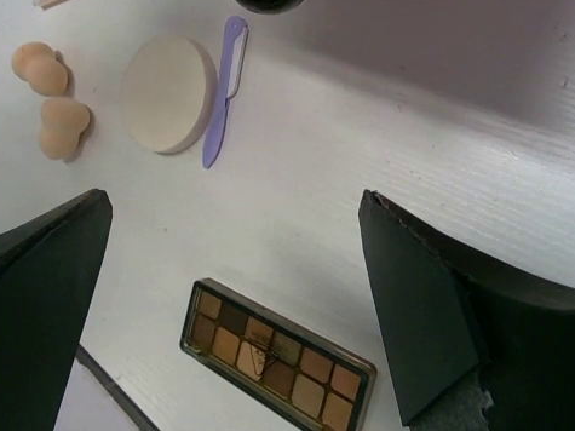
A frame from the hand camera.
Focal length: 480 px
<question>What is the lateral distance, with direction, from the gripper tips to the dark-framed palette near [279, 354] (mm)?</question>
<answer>21 millimeters right</answer>
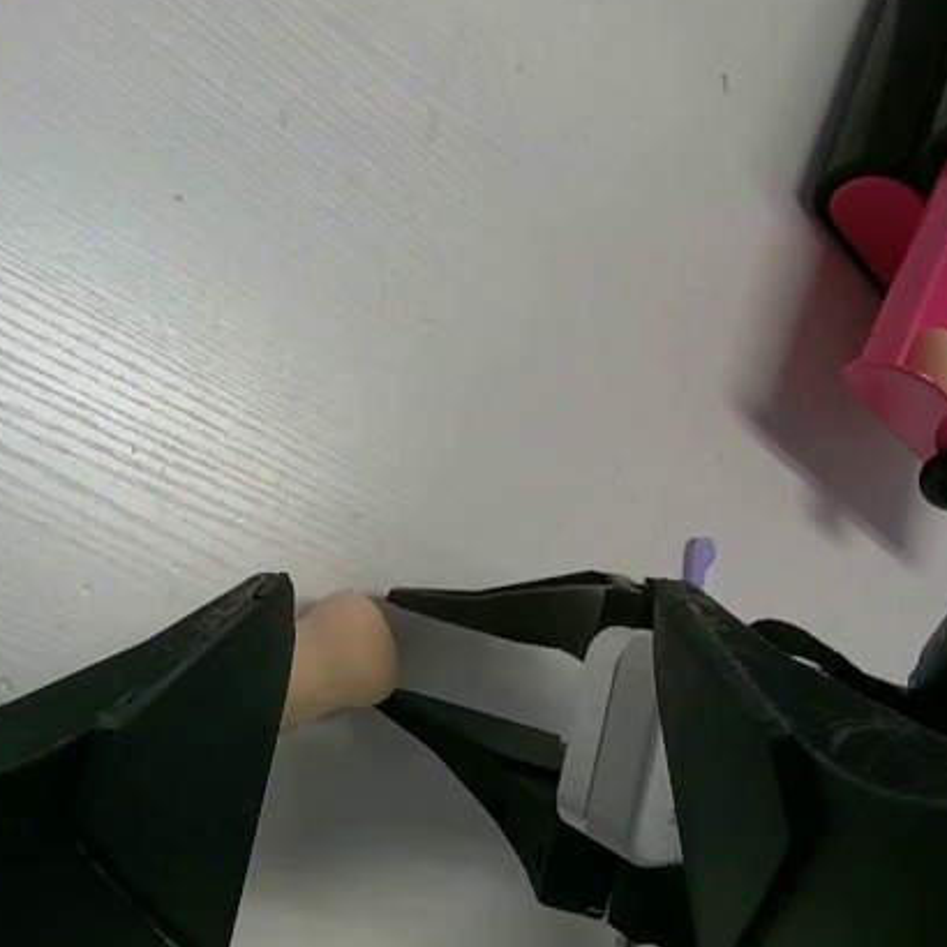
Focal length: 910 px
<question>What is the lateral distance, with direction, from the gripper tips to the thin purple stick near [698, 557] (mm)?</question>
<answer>99 millimeters right</answer>
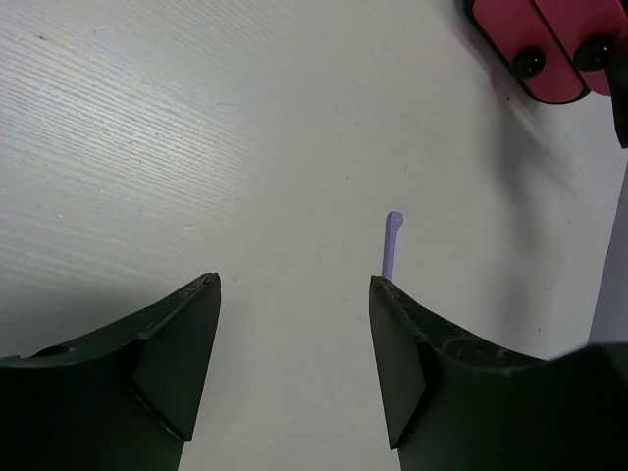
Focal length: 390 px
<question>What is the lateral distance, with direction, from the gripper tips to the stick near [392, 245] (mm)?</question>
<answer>82 millimeters right</answer>
